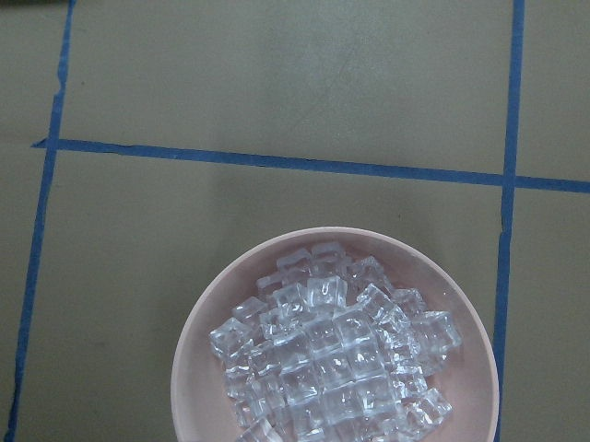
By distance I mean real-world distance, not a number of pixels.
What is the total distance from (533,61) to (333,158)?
0.635 feet

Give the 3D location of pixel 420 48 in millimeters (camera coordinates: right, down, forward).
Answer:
(110, -151, 375)

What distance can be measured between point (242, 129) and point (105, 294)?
0.188m

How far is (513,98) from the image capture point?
1.209ft

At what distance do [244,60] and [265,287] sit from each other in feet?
0.677

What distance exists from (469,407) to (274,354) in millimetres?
136

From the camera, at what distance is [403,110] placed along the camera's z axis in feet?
1.221

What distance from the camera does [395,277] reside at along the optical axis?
0.316 m

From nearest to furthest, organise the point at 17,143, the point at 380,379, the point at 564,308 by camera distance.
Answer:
1. the point at 380,379
2. the point at 564,308
3. the point at 17,143

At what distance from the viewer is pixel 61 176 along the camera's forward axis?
1.255 ft

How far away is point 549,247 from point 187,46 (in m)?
0.361

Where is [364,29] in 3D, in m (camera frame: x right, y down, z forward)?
(0.061, -0.169, 0.379)

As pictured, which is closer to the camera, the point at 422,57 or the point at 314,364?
the point at 314,364

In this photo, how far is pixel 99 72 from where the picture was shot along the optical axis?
1.274 ft

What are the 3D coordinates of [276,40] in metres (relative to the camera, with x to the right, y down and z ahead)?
(-0.018, -0.161, 0.383)

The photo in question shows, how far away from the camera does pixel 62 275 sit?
0.376 metres

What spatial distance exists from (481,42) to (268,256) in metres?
0.268

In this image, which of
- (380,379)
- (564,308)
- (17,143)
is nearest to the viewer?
(380,379)

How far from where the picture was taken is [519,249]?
359mm

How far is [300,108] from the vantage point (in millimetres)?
377

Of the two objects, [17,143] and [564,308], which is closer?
[564,308]

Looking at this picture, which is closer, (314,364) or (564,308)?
(314,364)

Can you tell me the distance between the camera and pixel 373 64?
0.377 meters
